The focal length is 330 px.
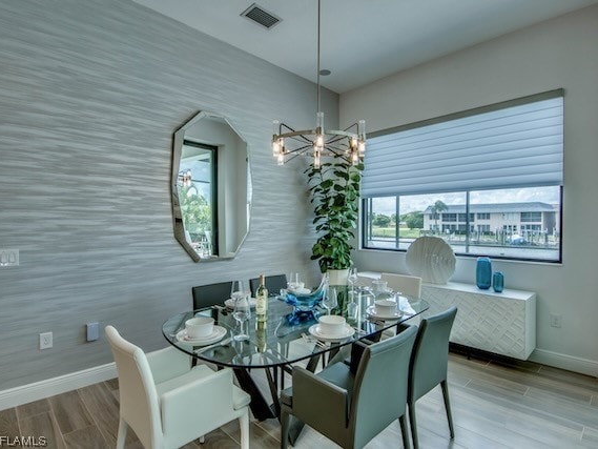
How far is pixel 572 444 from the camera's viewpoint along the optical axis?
1.98 metres

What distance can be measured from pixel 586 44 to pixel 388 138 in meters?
2.14

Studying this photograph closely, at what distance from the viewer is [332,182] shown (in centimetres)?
439

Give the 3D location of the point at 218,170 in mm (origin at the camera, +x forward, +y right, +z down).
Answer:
(3600, -875, -583)

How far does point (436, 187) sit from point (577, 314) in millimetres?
1855

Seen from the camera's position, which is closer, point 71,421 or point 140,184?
point 71,421

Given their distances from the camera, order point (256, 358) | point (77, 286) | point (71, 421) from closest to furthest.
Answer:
point (256, 358)
point (71, 421)
point (77, 286)

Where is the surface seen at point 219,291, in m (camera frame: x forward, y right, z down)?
(2.85, -0.68, 0.58)

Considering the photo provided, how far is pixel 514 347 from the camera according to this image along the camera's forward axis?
2913 millimetres

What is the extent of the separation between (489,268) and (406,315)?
64.1 inches

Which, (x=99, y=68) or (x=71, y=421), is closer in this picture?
(x=71, y=421)

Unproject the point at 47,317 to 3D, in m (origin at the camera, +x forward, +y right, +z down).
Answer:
(2.64, -1.95, 0.72)

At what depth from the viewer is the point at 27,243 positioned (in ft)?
8.39

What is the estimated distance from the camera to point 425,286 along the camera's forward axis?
11.7ft

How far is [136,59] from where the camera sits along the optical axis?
119 inches

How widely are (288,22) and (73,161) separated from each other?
2.31m

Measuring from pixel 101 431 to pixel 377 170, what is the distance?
399 centimetres

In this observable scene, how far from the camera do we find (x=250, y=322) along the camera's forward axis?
210 cm

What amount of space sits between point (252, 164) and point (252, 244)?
37.5 inches

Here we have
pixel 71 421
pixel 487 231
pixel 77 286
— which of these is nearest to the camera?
pixel 71 421

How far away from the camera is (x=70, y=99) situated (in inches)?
107

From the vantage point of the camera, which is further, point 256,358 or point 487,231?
point 487,231

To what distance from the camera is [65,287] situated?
2.70 m
